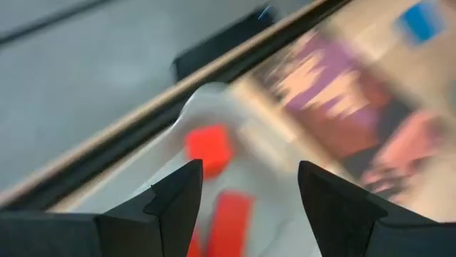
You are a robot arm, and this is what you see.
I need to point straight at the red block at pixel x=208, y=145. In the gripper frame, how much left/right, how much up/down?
0.028 m to the left, 0.020 m down
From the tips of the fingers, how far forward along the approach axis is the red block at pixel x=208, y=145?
0.077 m
